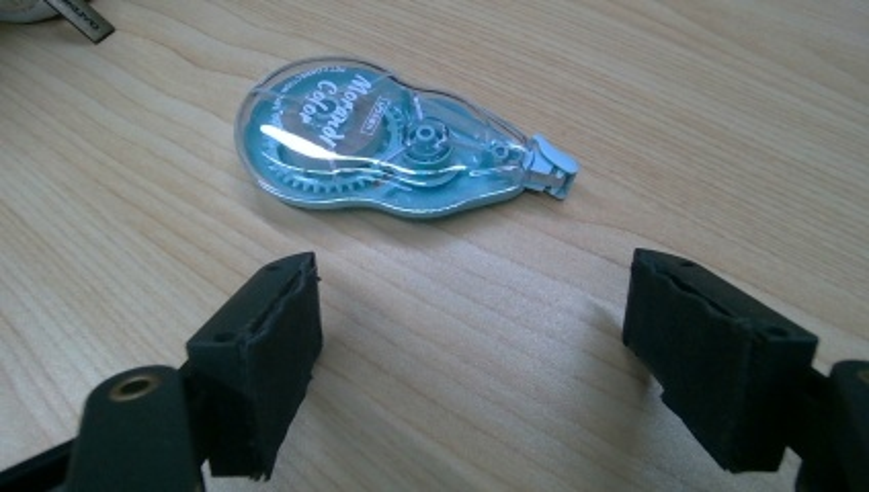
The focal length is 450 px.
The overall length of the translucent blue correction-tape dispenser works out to 9 cm.
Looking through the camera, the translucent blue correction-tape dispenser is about 12 cm away.
